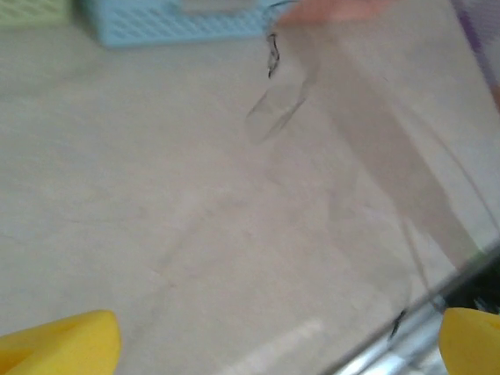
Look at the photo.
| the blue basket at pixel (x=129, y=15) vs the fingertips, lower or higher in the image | Higher. |
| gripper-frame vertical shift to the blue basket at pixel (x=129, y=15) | Up: 3.3 in. |
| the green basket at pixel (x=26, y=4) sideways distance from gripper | Left: 8.1 in. |
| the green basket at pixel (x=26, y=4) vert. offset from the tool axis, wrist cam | Up: 3.6 in. |
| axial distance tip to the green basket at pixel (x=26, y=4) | 10.0 in. |
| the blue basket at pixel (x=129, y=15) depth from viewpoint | 11.6 in. |
